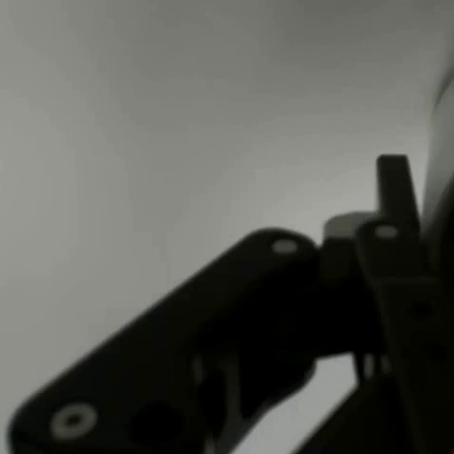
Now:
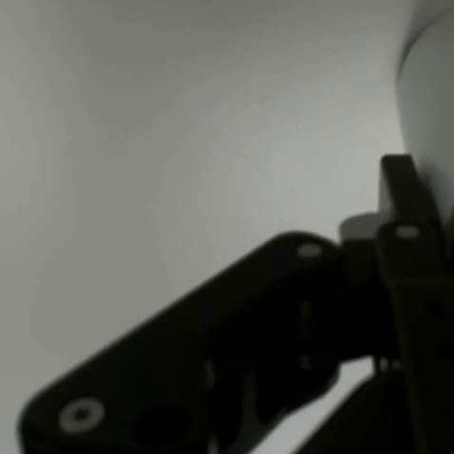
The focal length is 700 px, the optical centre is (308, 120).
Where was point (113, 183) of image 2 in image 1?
[77, 181]
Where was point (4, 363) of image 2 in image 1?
out of view
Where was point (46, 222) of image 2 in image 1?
[4, 214]
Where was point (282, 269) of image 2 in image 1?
on the gripper
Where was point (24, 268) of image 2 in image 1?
out of view
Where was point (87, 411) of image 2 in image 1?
on the gripper
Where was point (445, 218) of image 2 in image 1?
on the gripper
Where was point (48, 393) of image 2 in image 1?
on the gripper
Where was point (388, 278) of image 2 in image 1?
on the gripper
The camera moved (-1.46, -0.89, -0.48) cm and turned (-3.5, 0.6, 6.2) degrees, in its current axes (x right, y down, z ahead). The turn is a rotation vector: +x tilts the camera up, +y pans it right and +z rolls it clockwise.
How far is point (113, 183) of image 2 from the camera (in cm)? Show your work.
Same point in image 1: (77, 181)
Lens distortion: small
Without the rotation = (77, 181) rotated by (3.5, -0.6, -6.2) degrees = (76, 163)
Shift in x = 76 - 113 = -37 px
Pixels from centre = 76 - 308 = -232 px
Depth = (focal length * move right - pixels from centre * move ahead) / shift = (700 * (-1.46) - (-232) * (-0.48)) / (-37) = (-1022 - 111.36) / (-37) = -1133.36 / (-37) = 30.6 cm
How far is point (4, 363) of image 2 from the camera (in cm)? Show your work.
Same point in image 1: out of view, so can't triangulate
Depth ≈ 33.4 cm
